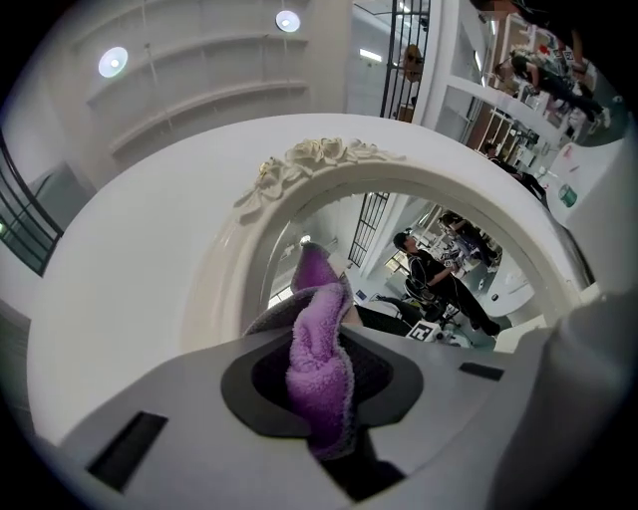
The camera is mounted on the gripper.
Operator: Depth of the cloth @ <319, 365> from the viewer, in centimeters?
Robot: That's 7.0 centimeters.
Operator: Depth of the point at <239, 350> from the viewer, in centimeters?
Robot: That's 6.6 centimeters.
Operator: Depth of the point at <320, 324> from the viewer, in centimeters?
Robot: That's 8.2 centimeters.
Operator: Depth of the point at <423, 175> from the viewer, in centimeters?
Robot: That's 22.8 centimeters.
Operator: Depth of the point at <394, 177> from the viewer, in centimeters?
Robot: That's 24.1 centimeters.
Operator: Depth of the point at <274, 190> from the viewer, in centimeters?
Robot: That's 15.2 centimeters.
